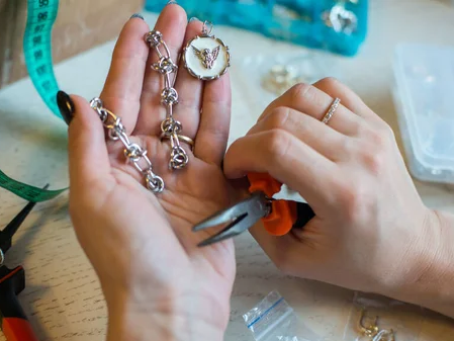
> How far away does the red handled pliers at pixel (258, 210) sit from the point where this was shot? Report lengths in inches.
17.0in
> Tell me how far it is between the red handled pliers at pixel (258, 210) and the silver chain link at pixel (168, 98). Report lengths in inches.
3.9in
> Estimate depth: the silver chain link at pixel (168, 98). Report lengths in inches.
19.3in
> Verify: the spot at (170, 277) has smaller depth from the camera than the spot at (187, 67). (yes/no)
Yes
